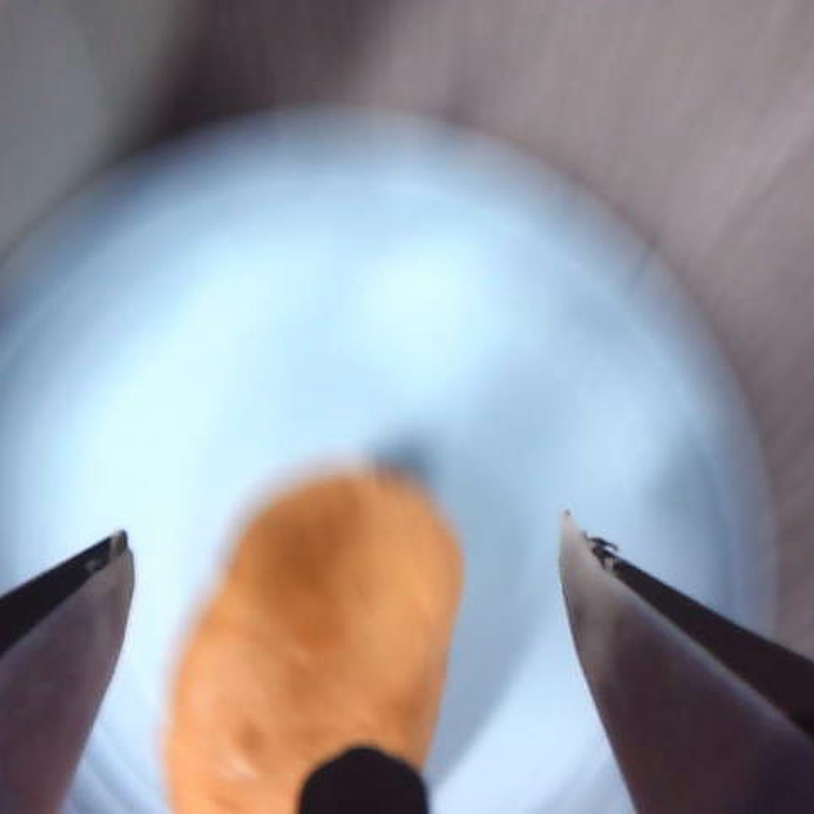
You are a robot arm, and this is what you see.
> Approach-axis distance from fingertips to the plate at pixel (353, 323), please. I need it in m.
Roughly 0.089 m.
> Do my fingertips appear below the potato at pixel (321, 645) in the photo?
No.
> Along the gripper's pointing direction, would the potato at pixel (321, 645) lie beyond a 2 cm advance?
no
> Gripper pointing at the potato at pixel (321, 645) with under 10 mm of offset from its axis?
no
